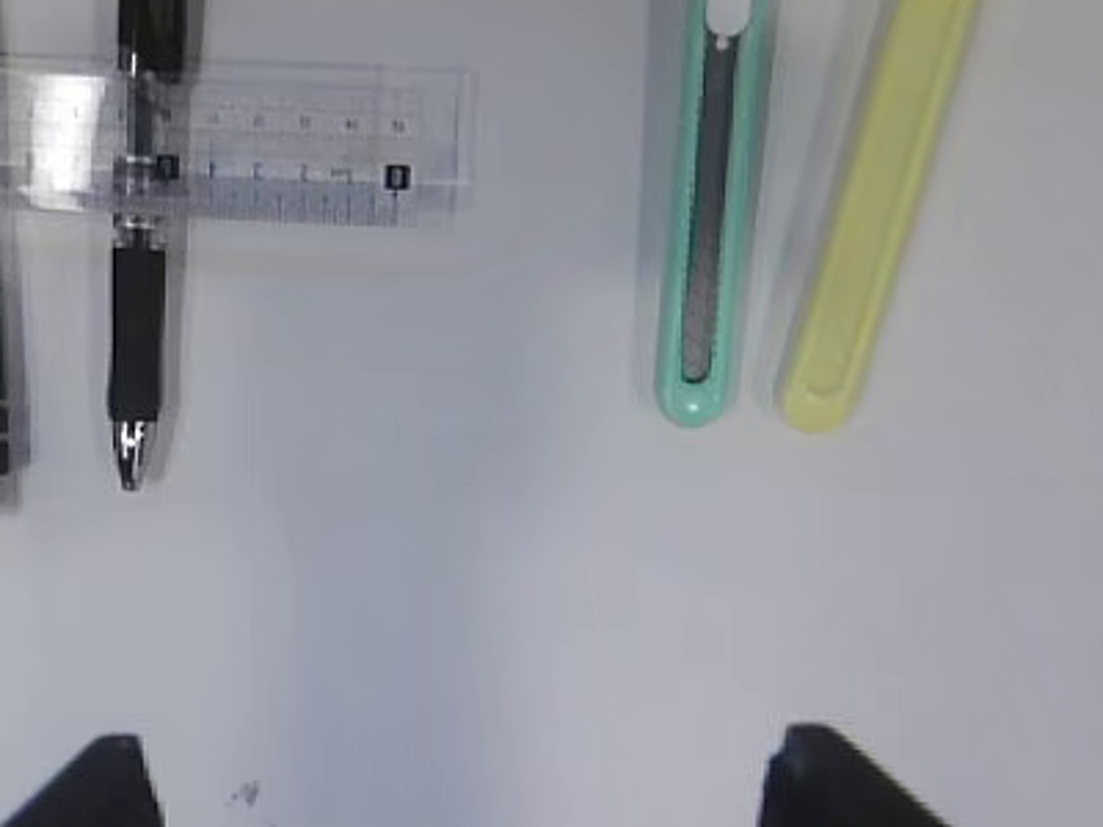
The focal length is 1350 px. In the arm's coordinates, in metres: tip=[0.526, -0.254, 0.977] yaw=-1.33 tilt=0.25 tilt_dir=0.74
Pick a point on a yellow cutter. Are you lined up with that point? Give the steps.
Yellow cutter: pixel (894, 152)
Where the gripper would land: (534, 429)
Offset right in the image ≈ 0.074 m
Offset up in the image ≈ 0.059 m
Image right, in the arm's axes = (cos(yaw), sin(yaw)) = (cos(-1.33), sin(-1.33)) = (0.238, -0.971)
Image up, in the arm's axes = (-sin(yaw), cos(yaw)) = (0.971, 0.238)
Move = offset right × image right + offset up × image up = 0.074 × (0.238, -0.971) + 0.059 × (0.971, 0.238) = (0.075, -0.058) m
New position = tip + move = (0.526, -0.254) + (0.075, -0.058) = (0.601, -0.312) m
Length of the move = √(0.075² + (-0.058)²) = 0.095 m
Lined up (within 0.02 m)? 0.095 ≥ 0.02, so no
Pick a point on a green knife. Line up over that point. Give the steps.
Green knife: pixel (721, 152)
Where the gripper would land: (534, 429)
Offset right in the image ≈ 0.038 m
Offset up in the image ≈ 0.060 m
Image right, in the arm's axes = (cos(yaw), sin(yaw)) = (cos(-1.33), sin(-1.33)) = (0.238, -0.971)
Image up, in the arm's axes = (-sin(yaw), cos(yaw)) = (0.971, 0.238)
Move = offset right × image right + offset up × image up = 0.038 × (0.238, -0.971) + 0.060 × (0.971, 0.238) = (0.067, -0.023) m
New position = tip + move = (0.526, -0.254) + (0.067, -0.023) = (0.593, -0.277) m
Length of the move = √(0.067² + (-0.023)²) = 0.071 m
Already lined up (within 0.02 m)? 0.071 ≥ 0.02, so no
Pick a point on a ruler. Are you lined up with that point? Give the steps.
Ruler: pixel (84, 147)
Where the gripper would land: (534, 429)
Offset right in the image ≈ -0.099 m
Offset up in the image ≈ 0.060 m
Image right, in the arm's axes = (cos(yaw), sin(yaw)) = (cos(-1.33), sin(-1.33)) = (0.238, -0.971)
Image up, in the arm's axes = (-sin(yaw), cos(yaw)) = (0.971, 0.238)
Move = offset right × image right + offset up × image up = -0.099 × (0.238, -0.971) + 0.060 × (0.971, 0.238) = (0.035, 0.110) m
New position = tip + move = (0.526, -0.254) + (0.035, 0.110) = (0.561, -0.144) m
Length of the move = √(0.035² + 0.110²) = 0.115 m
Lined up (within 0.02 m)? 0.115 ≥ 0.02, so no
